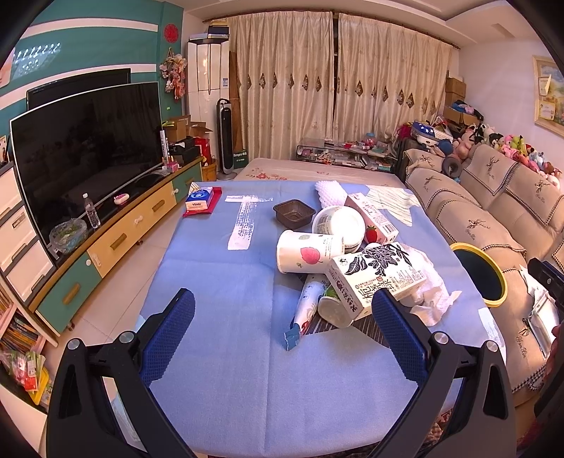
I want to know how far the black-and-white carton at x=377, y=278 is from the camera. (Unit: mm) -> 228 millimetres
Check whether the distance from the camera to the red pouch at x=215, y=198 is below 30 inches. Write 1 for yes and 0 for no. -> 1
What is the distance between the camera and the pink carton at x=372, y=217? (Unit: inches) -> 14.9 inches
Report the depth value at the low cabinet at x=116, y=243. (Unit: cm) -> 118.6 centimetres
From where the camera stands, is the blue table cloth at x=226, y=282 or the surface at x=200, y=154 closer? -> the blue table cloth at x=226, y=282
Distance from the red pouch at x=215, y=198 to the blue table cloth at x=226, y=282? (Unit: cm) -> 28.1 centimetres
